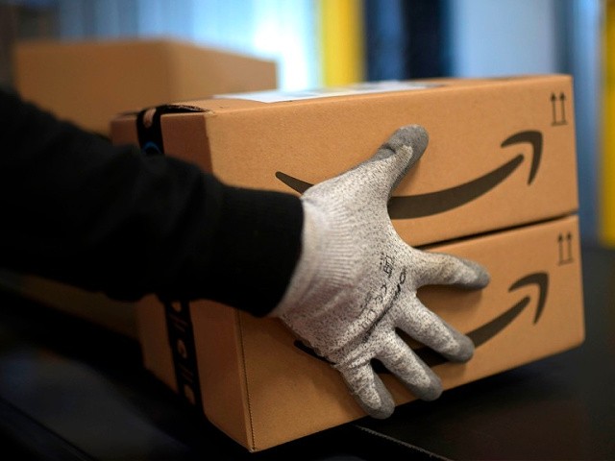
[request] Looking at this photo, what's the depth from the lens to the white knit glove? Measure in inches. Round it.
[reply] About 34 inches from the camera.
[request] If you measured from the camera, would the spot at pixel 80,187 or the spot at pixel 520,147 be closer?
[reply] The spot at pixel 80,187, it seems.
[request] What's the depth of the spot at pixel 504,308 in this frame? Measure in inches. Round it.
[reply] Somewhere near 39 inches.
